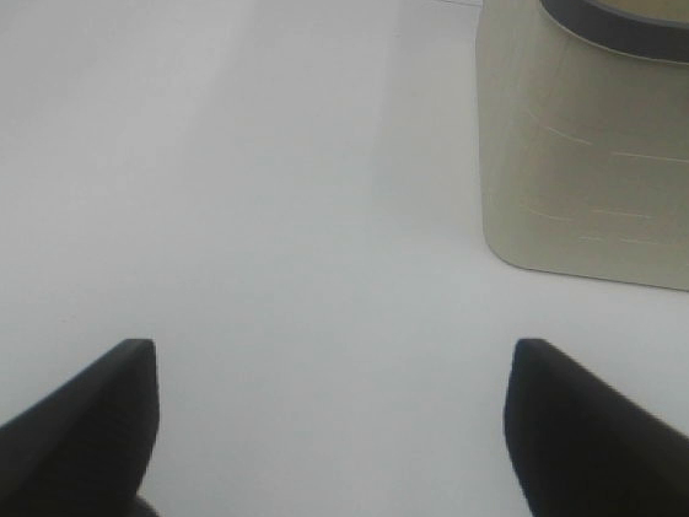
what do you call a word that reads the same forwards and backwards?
it's called a palindrome.
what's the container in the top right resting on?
a plain whitish surface
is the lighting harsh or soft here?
soft and fairly even
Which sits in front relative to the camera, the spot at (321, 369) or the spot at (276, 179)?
spot at (321, 369)
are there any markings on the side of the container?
yeah, there are a few faint, thin horizontal lines on its side.
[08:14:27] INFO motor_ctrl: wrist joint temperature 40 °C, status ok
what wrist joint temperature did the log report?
the log reported 40 °C.
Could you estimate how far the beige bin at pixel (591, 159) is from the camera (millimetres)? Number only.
352
